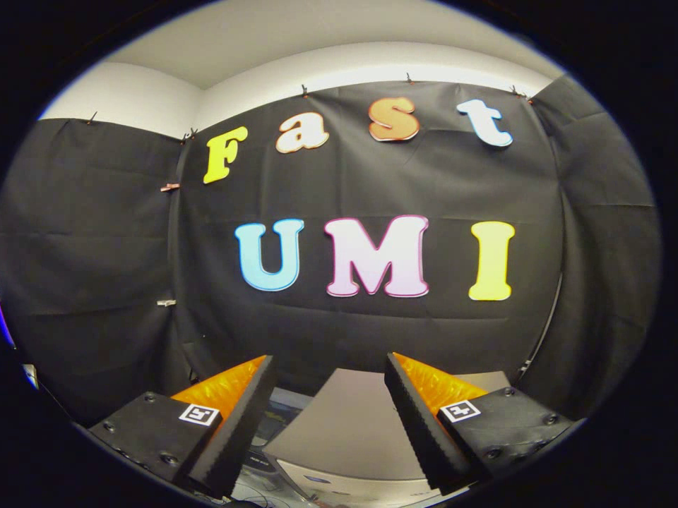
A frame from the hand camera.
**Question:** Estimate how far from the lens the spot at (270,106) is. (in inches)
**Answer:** 36.5 inches

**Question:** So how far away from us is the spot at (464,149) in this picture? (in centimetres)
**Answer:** 62.7 centimetres

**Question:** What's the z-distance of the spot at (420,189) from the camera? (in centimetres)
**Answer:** 68.1 centimetres

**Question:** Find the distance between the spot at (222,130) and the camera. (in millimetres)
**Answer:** 1027 millimetres

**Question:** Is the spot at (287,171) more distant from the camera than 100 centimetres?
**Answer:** No

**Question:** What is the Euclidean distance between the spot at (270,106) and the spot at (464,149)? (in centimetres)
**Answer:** 95.1 centimetres

